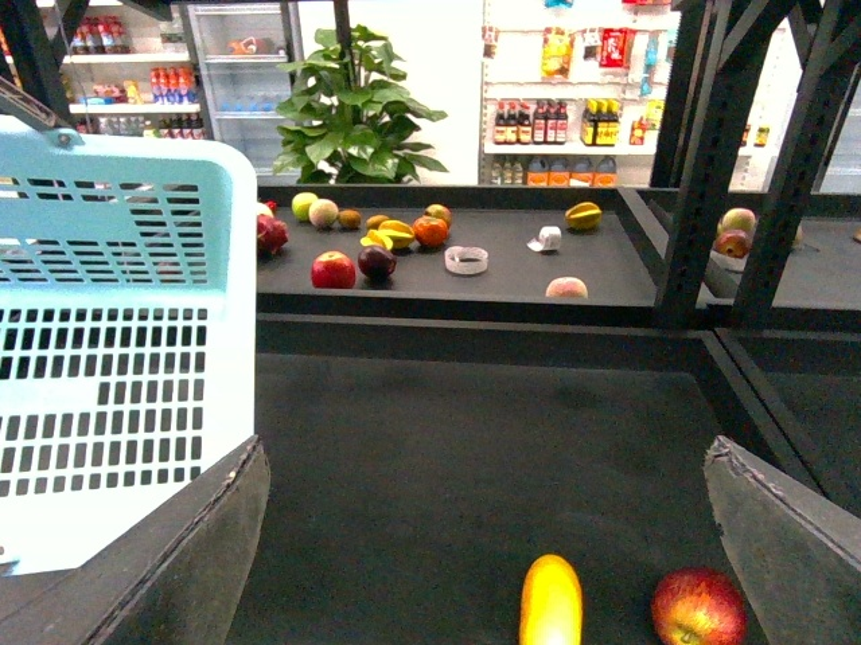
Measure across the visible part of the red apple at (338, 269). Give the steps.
Actual size ≈ 9.2 cm
Opposite edges: (311, 269), (357, 269)
Apparent size = 357 - 311 = 46 px
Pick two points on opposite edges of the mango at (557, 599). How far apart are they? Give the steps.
Actual size ≈ 5.5 cm
Opposite edges: (521, 599), (581, 599)
Apparent size = 581 - 521 = 60 px
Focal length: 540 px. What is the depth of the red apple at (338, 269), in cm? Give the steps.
Depth = focal length × actual size / apparent size = 540 × 9.2 / 46 = 108.0 cm
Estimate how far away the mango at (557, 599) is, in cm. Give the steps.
Depth = focal length × actual size / apparent size = 540 × 5.5 / 60 = 49.5 cm
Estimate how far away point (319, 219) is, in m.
1.457
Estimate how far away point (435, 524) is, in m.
0.623
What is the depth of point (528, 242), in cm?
134.0
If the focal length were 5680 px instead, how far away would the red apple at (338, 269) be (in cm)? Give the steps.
Depth = focal length × actual size / apparent size = 5680 × 9.2 / 46 = 1136.0 cm
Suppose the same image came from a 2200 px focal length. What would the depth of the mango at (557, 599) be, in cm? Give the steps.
Depth = focal length × actual size / apparent size = 2200 × 5.5 / 60 = 201.7 cm
